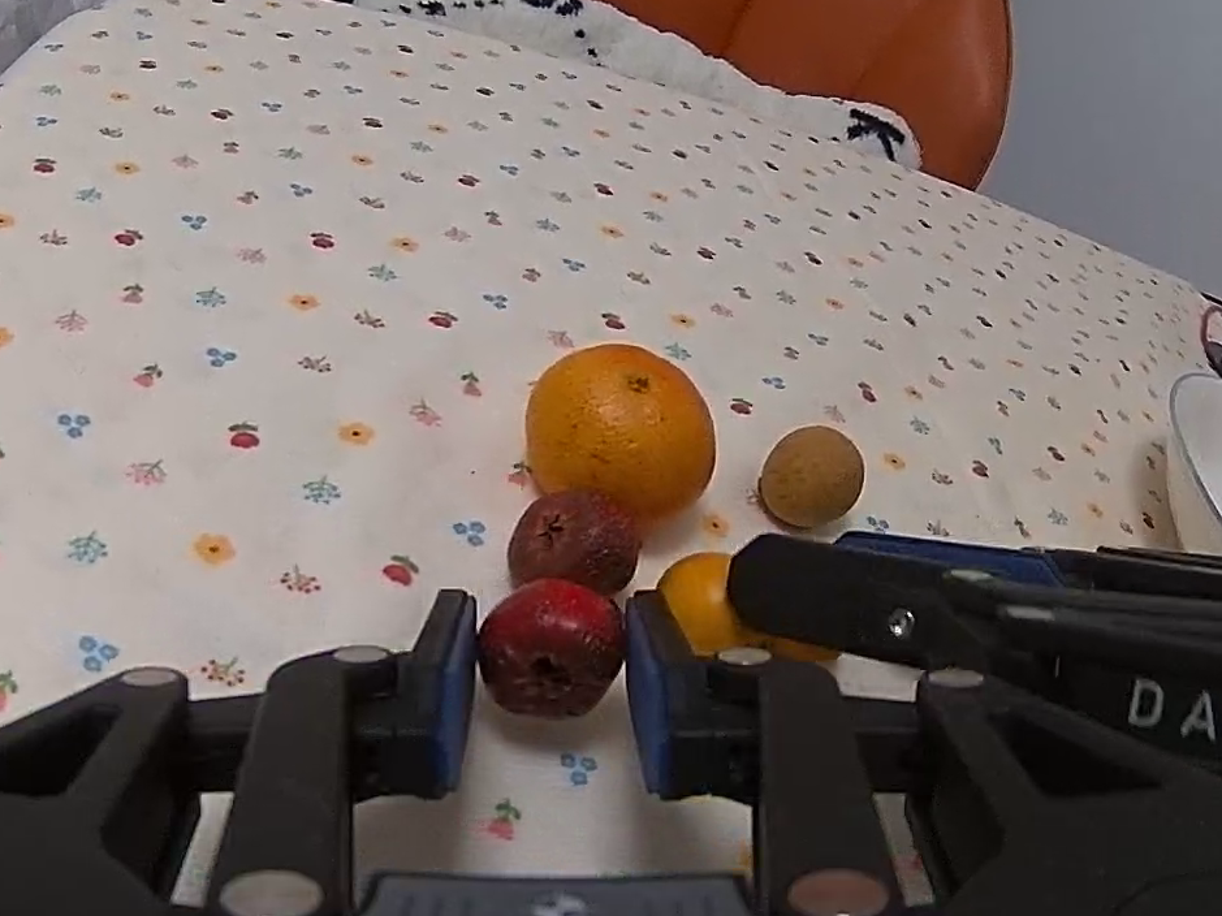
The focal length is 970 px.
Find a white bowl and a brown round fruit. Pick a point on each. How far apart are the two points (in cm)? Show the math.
White bowl: pixel (1217, 453), depth ≈ 33.6 cm
Brown round fruit: pixel (812, 475), depth ≈ 23.4 cm
Offset across the image ≈ 21.2 cm
Depth offset = 33.6 - 23.4 = 10.2 cm
Distance = sqrt(offset across the image^2 + depth offset^2) = sqrt(21.2^2 + 10.2^2) = 23.5 cm
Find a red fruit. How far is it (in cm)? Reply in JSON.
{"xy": [552, 647], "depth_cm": 14.3}
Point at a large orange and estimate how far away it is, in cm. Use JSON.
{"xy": [622, 426], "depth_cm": 20.2}
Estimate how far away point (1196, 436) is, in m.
0.325
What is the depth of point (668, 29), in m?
0.800
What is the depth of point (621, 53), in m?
0.708
